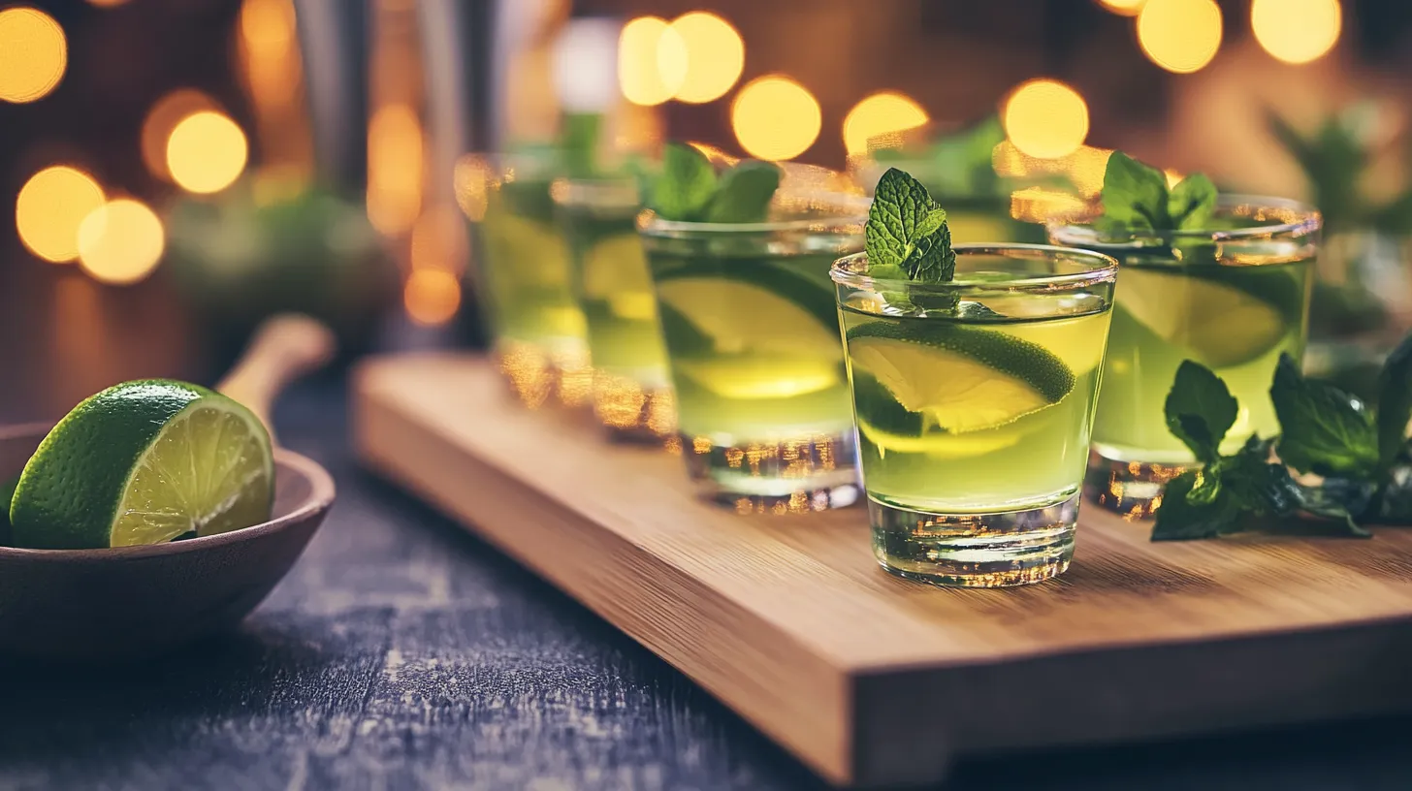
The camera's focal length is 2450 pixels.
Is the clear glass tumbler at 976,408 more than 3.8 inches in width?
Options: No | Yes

No

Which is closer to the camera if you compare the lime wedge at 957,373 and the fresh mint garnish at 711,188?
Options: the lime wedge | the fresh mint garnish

the lime wedge

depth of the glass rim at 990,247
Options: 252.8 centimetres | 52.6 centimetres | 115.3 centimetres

52.6 centimetres

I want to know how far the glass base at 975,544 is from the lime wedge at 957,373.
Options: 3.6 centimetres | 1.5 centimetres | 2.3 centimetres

3.6 centimetres

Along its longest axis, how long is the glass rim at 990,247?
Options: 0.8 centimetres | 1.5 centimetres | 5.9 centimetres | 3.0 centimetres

5.9 centimetres

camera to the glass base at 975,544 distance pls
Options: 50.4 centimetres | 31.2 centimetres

50.4 centimetres

